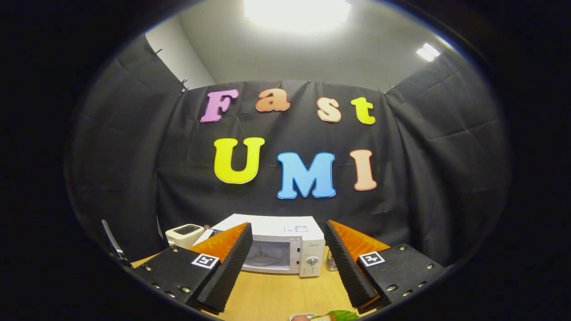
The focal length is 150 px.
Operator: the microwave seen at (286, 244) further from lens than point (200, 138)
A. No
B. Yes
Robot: A
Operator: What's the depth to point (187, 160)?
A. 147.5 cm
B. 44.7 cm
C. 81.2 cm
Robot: C
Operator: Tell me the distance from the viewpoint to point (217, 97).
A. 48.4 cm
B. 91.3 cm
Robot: B
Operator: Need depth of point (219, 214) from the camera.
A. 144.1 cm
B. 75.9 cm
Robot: B
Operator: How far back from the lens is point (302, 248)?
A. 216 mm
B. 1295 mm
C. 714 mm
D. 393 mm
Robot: D
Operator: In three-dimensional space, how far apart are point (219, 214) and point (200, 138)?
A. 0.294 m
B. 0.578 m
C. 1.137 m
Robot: B
